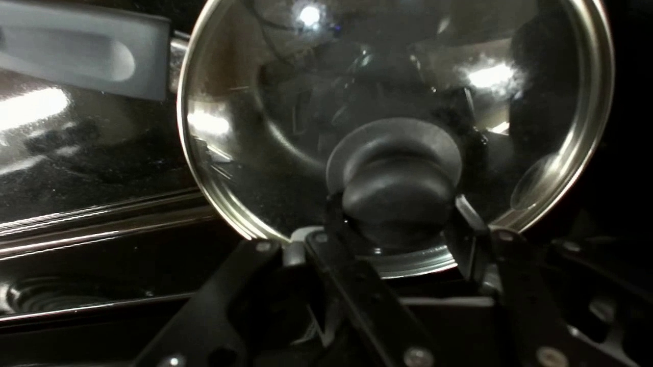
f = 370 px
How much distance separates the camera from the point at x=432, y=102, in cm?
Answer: 18.1 cm
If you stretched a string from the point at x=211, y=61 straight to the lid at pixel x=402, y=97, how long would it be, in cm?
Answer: 8.9 cm
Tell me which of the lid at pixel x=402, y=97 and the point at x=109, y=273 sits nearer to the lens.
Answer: the lid at pixel x=402, y=97
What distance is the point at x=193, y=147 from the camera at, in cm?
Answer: 18.2 cm
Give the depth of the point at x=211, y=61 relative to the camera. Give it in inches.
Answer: 6.3 in
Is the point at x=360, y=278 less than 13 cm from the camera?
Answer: yes
